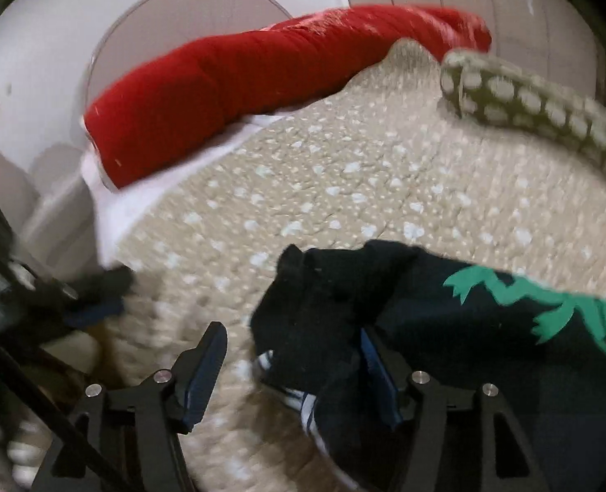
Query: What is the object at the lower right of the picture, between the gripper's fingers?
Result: It is a piece of black cloth, probably a garment, with a green print on it.
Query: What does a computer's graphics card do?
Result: It processes and produces the images that are shown on the screen.
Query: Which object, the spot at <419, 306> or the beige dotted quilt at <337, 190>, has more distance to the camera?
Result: The beige dotted quilt
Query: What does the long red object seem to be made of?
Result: It seems to be made of a soft, slightly shiny fabric, like velvet.
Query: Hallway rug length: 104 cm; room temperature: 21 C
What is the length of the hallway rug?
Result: 104 cm
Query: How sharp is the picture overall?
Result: Somewhat soft and blurry.
